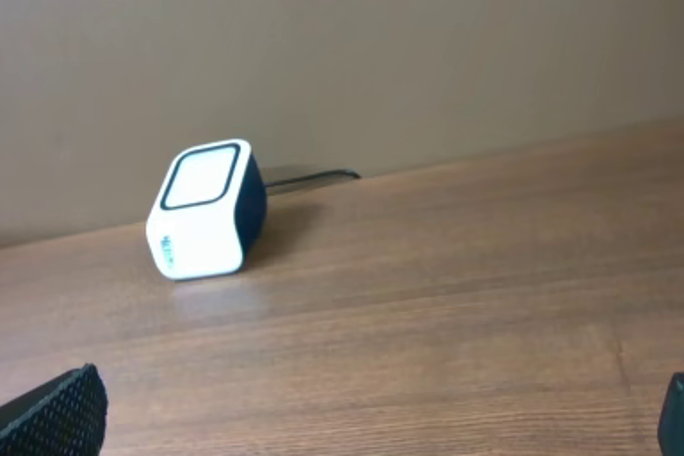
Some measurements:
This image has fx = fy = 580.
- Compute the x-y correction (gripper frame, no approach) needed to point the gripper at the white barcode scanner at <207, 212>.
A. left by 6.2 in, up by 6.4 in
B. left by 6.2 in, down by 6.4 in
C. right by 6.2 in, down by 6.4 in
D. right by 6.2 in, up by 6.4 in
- B.
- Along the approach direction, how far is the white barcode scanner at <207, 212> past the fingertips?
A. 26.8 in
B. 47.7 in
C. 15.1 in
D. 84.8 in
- C.
